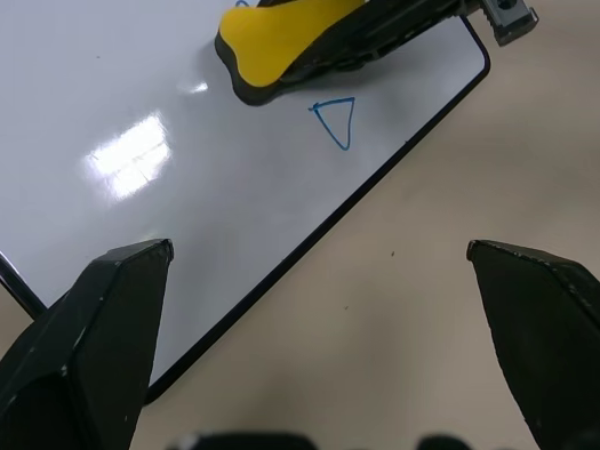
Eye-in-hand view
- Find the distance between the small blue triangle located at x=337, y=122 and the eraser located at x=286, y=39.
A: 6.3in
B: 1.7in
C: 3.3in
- B: 1.7in
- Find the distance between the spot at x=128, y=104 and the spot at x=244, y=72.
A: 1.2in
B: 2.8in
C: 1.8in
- C: 1.8in
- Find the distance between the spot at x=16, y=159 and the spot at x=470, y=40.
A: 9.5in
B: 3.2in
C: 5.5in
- A: 9.5in
